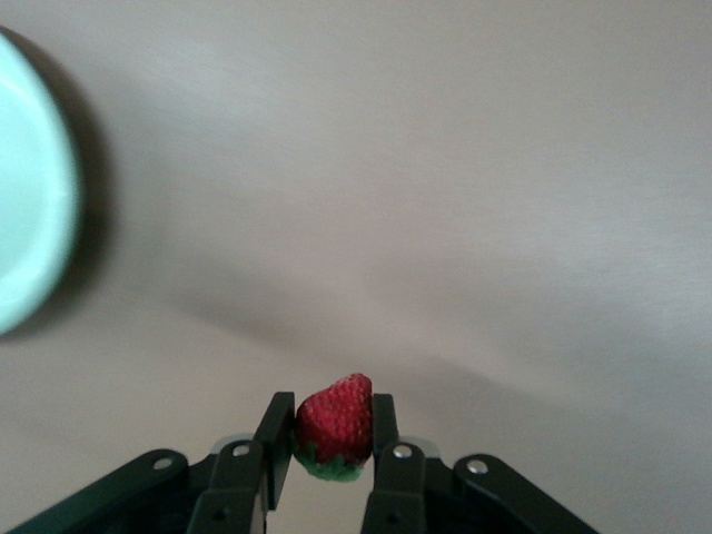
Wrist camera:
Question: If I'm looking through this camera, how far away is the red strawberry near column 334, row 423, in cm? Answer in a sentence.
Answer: Looking through the camera, the red strawberry near column 334, row 423 is about 14.0 centimeters away.

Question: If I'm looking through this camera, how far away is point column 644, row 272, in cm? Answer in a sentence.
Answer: Looking through the camera, point column 644, row 272 is about 23.8 centimeters away.

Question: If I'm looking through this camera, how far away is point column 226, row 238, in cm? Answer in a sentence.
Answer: Looking through the camera, point column 226, row 238 is about 25.3 centimeters away.

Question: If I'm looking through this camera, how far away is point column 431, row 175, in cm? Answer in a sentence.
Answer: Looking through the camera, point column 431, row 175 is about 23.8 centimeters away.

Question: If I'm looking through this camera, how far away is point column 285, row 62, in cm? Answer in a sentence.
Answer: Looking through the camera, point column 285, row 62 is about 23.4 centimeters away.

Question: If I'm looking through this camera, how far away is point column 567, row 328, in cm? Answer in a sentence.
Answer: Looking through the camera, point column 567, row 328 is about 24.7 centimeters away.

